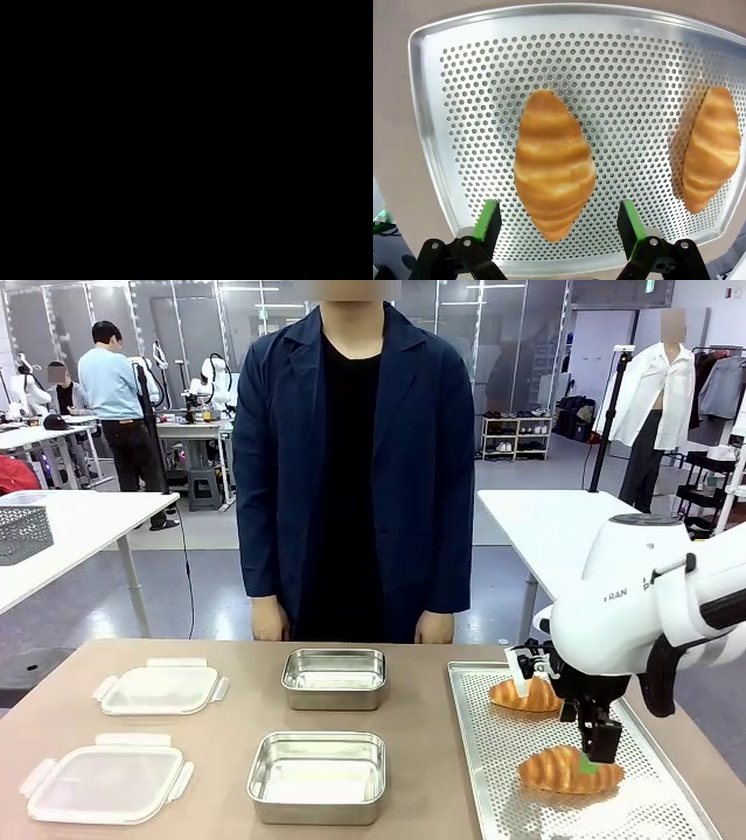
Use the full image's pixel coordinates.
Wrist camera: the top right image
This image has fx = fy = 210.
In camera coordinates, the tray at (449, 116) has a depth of 17.9cm.
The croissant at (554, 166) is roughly 6.5cm across.
